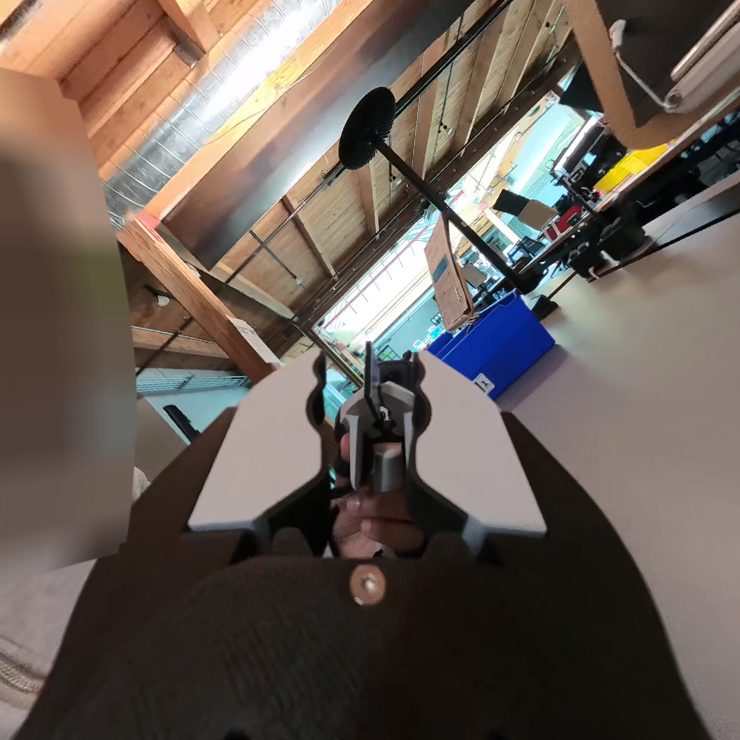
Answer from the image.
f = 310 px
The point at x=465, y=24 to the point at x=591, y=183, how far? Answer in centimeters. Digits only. 327.5
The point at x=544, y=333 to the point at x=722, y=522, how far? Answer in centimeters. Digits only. 37.7
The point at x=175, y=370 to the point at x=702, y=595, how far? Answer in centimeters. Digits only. 554.2
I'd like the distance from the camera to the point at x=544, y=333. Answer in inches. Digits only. 18.4
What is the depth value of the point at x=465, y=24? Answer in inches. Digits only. 152.4
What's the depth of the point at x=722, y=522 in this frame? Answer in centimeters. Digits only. 13.0
